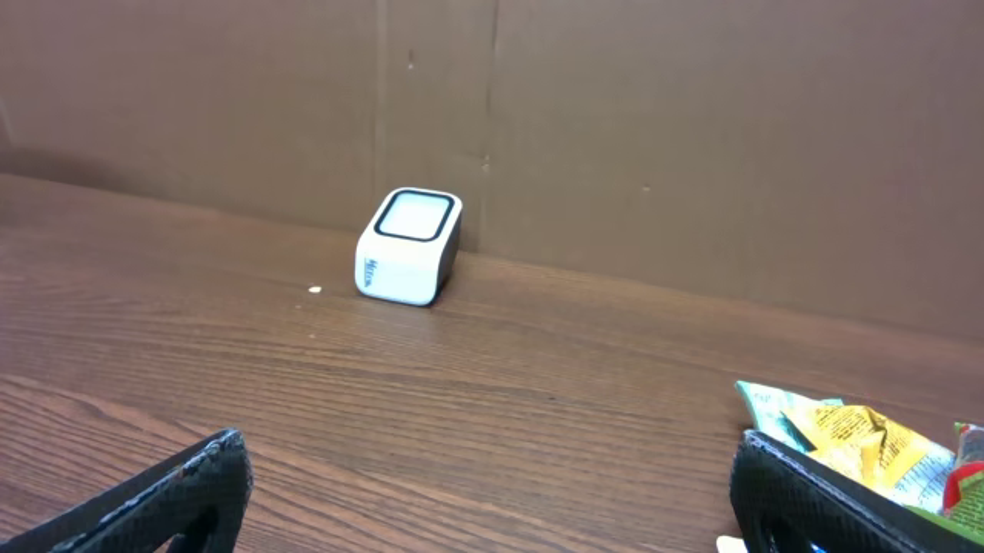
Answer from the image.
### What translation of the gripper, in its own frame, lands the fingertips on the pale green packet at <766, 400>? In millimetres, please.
Right: 201 millimetres; down: 161 millimetres; forward: 219 millimetres

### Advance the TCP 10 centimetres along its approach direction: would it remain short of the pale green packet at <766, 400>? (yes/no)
Yes

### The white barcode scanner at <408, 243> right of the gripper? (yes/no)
No

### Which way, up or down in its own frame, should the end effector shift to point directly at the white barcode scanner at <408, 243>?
Down

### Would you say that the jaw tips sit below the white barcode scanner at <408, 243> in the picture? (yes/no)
Yes

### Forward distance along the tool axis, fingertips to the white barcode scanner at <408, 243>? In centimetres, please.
About 40.8 centimetres

